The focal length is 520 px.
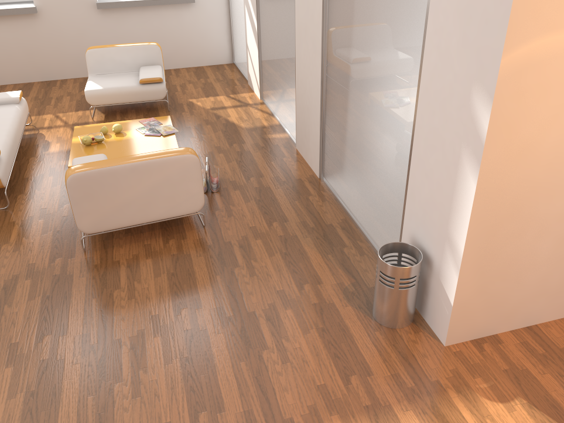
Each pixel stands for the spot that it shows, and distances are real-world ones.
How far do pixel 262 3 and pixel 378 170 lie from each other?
316 cm

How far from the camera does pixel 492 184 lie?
2.41 meters

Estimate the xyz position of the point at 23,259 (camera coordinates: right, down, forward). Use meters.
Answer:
(-1.85, 0.35, 3.72)

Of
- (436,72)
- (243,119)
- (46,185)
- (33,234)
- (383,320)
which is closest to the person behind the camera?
(436,72)

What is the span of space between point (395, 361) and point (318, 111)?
232cm

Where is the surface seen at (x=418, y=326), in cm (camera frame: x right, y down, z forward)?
(81, 68, 306)

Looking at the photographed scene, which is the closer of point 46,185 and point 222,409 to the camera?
point 222,409

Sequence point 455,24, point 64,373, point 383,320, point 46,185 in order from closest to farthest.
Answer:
point 455,24
point 64,373
point 383,320
point 46,185

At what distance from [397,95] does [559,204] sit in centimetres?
105

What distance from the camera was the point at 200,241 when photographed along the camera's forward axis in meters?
3.87

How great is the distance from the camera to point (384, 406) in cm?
258

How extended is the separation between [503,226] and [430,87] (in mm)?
789

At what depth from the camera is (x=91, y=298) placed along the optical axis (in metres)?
3.34

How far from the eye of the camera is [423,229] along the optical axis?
295 centimetres

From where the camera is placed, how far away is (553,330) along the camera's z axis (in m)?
3.01

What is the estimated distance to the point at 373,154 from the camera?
11.5 feet

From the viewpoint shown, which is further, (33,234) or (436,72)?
(33,234)

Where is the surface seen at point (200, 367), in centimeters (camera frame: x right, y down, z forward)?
(-45, 85, 283)

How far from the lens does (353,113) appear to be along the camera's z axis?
12.2ft

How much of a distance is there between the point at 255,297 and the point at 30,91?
17.8 feet

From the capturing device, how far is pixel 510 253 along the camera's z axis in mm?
2685

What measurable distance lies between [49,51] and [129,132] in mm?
2934

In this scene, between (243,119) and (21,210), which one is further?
(243,119)
